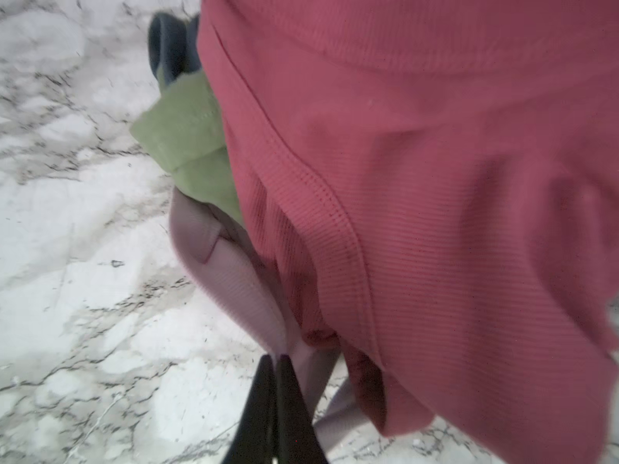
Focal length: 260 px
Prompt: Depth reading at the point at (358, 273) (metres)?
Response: 0.088 meters.

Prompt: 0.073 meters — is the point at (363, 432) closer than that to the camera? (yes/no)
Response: No.

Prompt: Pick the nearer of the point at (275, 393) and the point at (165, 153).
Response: The point at (275, 393).

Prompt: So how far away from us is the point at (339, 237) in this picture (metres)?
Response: 0.090 meters.

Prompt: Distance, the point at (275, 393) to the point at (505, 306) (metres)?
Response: 0.068 meters.

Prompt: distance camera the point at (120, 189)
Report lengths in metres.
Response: 0.172 meters.

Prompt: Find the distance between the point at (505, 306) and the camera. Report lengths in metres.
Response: 0.079 meters.

